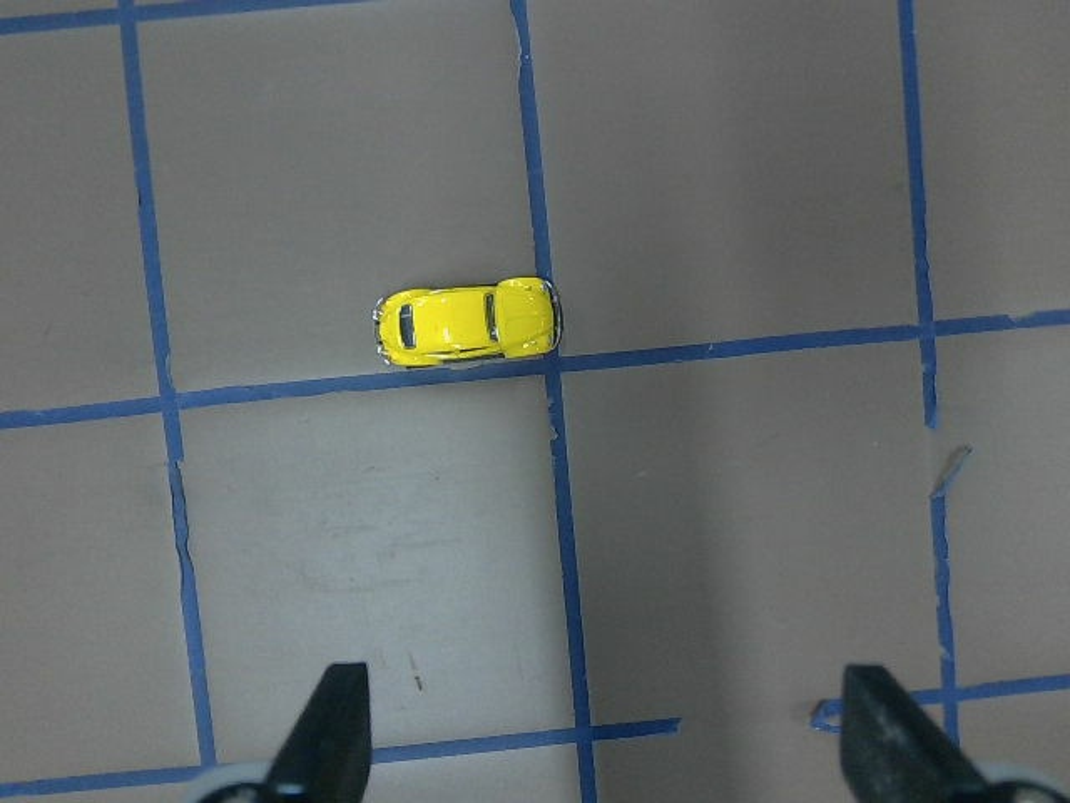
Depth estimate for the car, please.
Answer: The car sits about 46.0 cm away.
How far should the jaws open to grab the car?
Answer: It measures about 4.2 cm.
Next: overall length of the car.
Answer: around 11.4 cm
